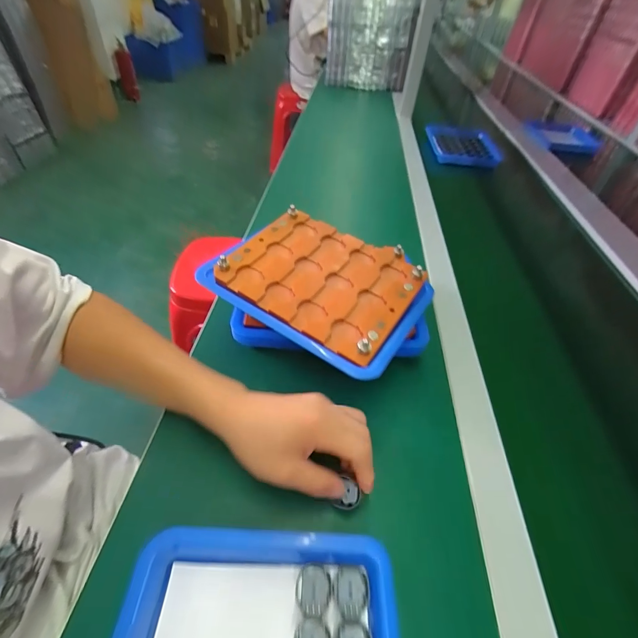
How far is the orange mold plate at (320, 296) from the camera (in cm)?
36.7
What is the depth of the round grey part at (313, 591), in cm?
23.9
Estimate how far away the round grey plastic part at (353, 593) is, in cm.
23.9
